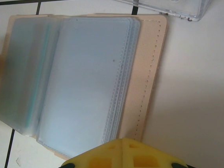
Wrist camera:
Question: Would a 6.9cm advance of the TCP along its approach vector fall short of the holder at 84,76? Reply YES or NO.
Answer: NO

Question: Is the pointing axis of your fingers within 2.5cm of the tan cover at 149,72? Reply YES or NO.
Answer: NO

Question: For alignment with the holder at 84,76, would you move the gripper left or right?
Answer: left

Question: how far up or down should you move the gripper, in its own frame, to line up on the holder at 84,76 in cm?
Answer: up: 3.3cm

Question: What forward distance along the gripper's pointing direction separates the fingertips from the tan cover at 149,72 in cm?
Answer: 1.9cm

